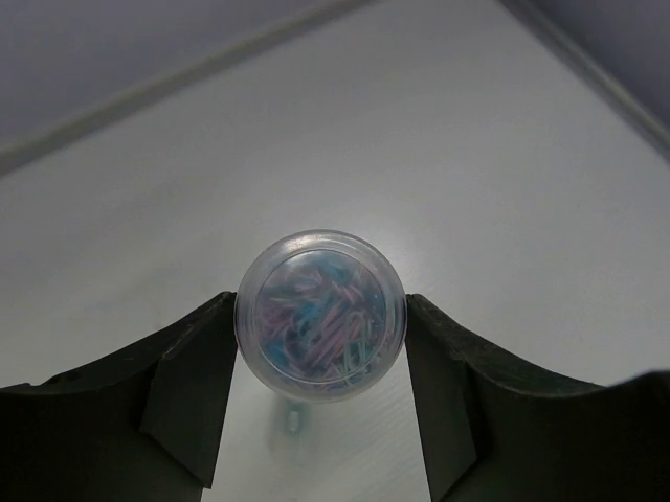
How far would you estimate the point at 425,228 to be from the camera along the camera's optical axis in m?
0.346

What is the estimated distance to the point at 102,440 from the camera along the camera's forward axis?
6.2 centimetres

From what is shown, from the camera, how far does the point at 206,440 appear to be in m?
0.110

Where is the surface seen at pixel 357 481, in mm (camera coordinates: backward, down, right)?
(-278, 154, 13)

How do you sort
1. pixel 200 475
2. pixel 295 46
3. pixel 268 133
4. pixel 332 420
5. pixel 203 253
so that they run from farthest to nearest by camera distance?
pixel 295 46
pixel 268 133
pixel 203 253
pixel 332 420
pixel 200 475

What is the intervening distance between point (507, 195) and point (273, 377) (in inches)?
11.74

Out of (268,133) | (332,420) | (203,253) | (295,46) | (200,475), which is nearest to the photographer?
(200,475)

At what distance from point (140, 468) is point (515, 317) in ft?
0.997

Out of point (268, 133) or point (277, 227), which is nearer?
point (277, 227)

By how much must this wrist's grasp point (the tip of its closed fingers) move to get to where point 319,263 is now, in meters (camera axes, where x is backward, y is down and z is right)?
(0.010, -0.014, 0.000)

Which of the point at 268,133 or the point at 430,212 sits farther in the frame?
the point at 268,133

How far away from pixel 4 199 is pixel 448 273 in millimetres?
377

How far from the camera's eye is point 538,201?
35.8 centimetres

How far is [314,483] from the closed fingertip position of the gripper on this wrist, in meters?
0.188

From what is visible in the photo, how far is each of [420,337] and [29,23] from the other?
0.379 metres

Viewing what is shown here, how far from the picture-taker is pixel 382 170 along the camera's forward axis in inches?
14.32

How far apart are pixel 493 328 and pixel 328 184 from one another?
0.180 meters

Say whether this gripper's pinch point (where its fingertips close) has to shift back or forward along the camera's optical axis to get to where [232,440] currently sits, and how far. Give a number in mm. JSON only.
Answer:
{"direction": "forward", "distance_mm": 135}

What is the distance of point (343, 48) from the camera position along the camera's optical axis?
0.412 m

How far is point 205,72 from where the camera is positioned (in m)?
0.400

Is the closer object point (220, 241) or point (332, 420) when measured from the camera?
point (332, 420)

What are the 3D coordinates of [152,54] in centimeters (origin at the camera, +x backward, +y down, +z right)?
(-38.6, -19.2, -17.6)

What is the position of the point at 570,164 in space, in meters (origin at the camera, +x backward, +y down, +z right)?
(-0.373, -0.085, 0.213)

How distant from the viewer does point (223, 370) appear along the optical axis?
0.408 feet

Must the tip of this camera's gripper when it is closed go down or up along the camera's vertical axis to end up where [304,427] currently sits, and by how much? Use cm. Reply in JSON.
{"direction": "down", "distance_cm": 10.3}

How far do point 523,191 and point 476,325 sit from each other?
0.433ft

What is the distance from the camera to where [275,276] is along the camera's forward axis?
5.40 inches
